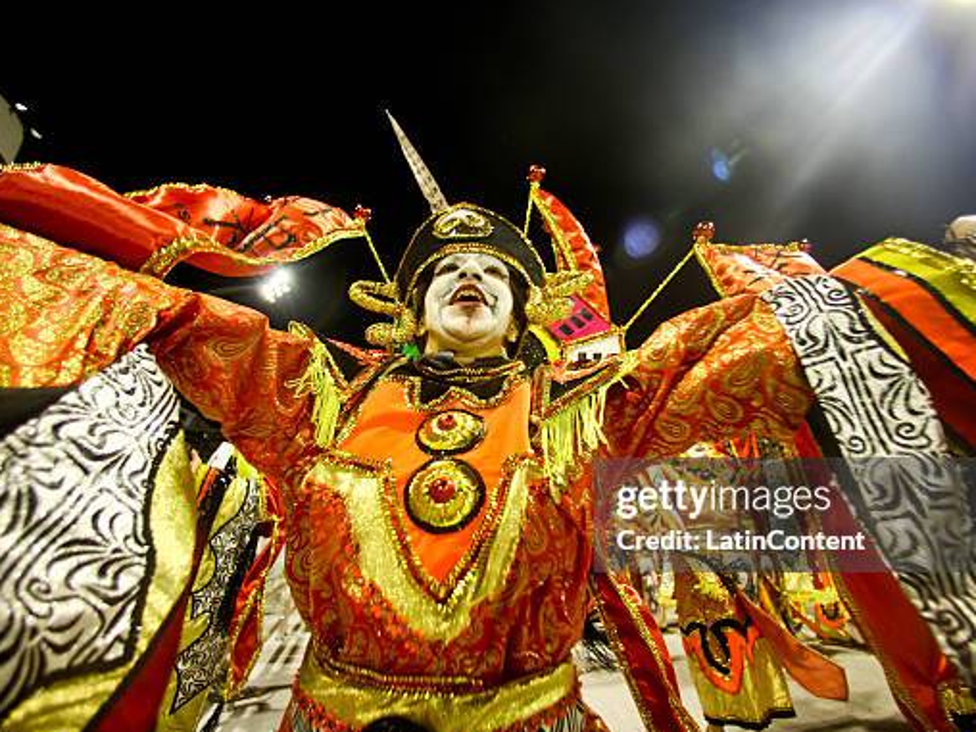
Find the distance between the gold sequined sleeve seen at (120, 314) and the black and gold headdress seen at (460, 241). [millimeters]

~599 millimeters

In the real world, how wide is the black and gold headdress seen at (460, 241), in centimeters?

~42.0 centimeters

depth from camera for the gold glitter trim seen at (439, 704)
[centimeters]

~72.9 centimeters

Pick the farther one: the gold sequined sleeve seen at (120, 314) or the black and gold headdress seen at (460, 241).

the black and gold headdress

